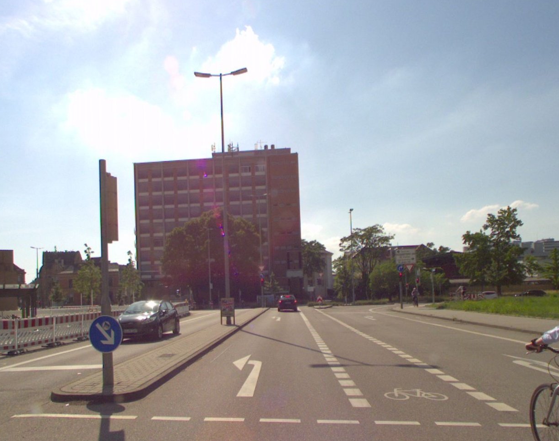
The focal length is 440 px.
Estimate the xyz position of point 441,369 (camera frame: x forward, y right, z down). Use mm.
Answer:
(8718, 3169, 2927)

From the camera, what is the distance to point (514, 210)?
81535 mm

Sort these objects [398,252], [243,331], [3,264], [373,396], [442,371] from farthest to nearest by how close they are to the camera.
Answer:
[3,264] > [398,252] > [243,331] > [442,371] > [373,396]

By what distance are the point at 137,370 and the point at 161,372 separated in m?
0.55

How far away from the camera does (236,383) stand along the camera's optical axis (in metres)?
7.24

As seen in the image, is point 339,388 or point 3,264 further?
point 3,264

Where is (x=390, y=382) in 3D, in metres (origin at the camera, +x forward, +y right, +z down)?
(7.39, 1.86, 2.72)

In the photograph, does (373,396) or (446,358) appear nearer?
(373,396)

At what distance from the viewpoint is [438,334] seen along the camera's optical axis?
16.3 metres

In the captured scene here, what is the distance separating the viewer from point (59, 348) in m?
13.9

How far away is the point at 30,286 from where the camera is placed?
2493cm

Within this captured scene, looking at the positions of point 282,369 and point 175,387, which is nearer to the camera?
point 175,387

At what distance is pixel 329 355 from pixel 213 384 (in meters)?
4.22

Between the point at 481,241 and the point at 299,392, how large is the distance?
3268 inches

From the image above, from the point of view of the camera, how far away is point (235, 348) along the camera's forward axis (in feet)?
39.8

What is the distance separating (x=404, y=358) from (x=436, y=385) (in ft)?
10.7

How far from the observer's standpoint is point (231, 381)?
7.36 meters

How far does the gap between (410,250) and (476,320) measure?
57.6ft

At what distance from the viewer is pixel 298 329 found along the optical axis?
1936cm

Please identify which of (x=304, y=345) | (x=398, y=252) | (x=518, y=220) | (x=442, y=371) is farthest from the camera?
(x=518, y=220)

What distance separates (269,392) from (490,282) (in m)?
84.3

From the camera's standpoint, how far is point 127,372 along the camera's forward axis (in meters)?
7.41

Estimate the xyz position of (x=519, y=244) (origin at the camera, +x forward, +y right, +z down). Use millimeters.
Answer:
(77752, 39248, 4403)
